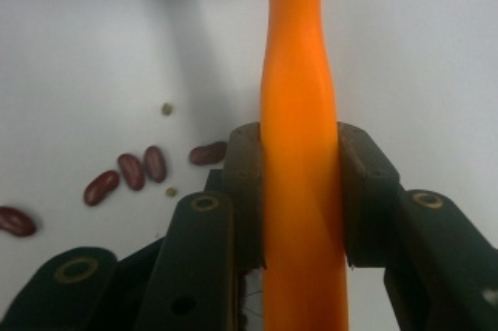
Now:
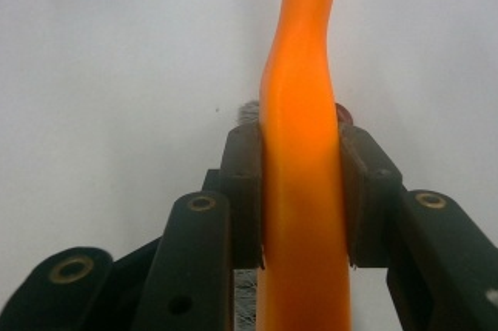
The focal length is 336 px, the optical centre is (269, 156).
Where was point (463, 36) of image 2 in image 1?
[410, 159]
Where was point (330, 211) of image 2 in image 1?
moved
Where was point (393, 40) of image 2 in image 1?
hidden
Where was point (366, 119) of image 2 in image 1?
hidden
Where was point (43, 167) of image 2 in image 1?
out of view
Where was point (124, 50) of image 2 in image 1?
[16, 138]
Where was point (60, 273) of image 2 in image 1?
on the gripper
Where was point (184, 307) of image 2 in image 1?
on the gripper
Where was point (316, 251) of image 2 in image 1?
moved
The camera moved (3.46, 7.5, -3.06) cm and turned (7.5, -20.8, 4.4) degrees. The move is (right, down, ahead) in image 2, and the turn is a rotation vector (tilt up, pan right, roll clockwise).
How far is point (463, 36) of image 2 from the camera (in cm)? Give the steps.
Match in image 1: (410, 159)
Lens distortion: small
Corrected for the turn = (410, 159) rotated by (-7.5, 20.8, -4.4) degrees = (593, 191)
Shift in y = 191 - 36 = 155 px
Pixels from centre = 191 - 156 = 35 px
Depth = (focal length · move down - pixels from centre · move ahead) / shift = (336 · 7.5 - 35 · (-3.06)) / 155 = (2520 - (-107.1)) / 155 = 2627.1 / 155 = 16.9 cm
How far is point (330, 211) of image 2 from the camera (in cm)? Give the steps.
Match in image 1: it moved, so can't triangulate
Estimated depth ≈ 8.4 cm
